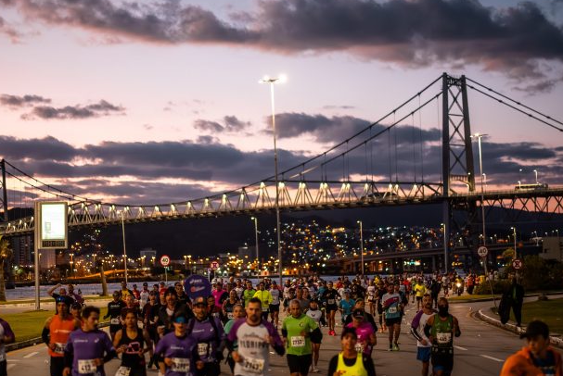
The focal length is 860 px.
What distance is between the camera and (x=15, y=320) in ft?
137

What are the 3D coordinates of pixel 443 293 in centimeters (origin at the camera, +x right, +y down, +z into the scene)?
(1361, 883, 7208)

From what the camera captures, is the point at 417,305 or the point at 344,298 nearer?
the point at 344,298

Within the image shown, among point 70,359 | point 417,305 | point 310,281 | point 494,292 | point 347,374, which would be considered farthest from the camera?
point 494,292

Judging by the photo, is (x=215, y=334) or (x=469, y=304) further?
(x=469, y=304)

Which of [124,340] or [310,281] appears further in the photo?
[310,281]

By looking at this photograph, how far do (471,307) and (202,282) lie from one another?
35.6m

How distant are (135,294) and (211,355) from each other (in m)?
16.6

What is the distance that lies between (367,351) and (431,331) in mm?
1759

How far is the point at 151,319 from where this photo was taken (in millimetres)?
19687

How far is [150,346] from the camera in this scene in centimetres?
1238

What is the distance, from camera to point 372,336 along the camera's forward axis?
12.4m

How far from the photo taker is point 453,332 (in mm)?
13997

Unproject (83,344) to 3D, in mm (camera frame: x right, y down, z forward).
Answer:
(-2486, 1970, 10796)

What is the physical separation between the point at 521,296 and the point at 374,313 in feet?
28.9

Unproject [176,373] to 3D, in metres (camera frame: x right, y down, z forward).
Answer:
(-1.30, 2.30, 10.65)

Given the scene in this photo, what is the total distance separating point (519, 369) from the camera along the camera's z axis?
728 centimetres

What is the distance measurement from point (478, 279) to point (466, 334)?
5148 cm

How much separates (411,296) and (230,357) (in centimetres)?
5933

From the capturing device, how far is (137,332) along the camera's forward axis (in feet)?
41.0

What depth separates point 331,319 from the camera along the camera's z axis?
93.1ft

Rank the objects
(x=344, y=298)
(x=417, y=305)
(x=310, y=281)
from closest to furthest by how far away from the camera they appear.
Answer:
(x=344, y=298) → (x=310, y=281) → (x=417, y=305)

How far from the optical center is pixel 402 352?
22820 millimetres
